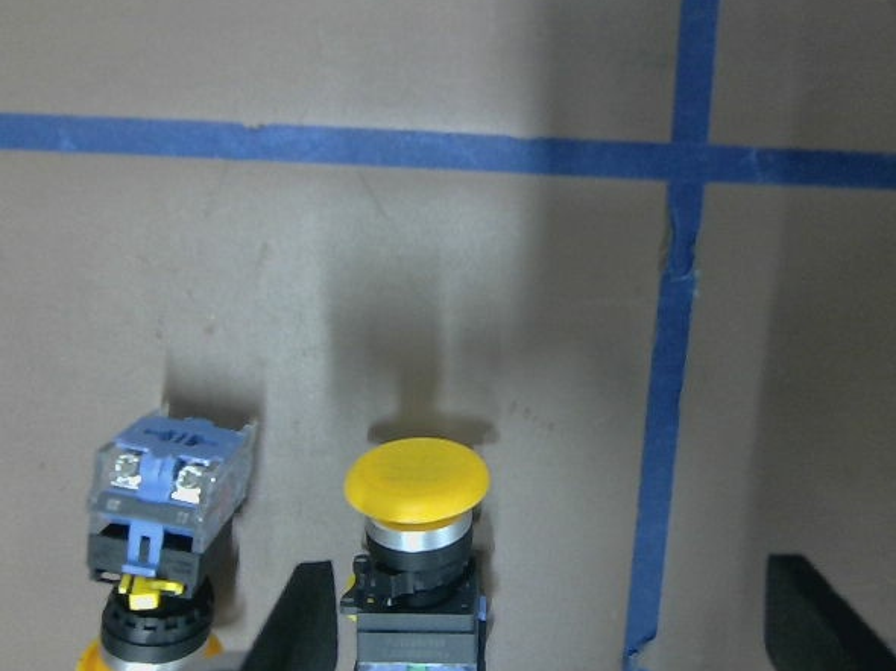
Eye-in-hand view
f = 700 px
forward reach from fingertips to the yellow cap seen at [413, 478] (cm) = 3
gripper lateral delta to the yellow cap seen at [413, 478] (cm) = left by 3
Wrist image vertical direction from the tool axis for the yellow cap seen at [413, 478] = up
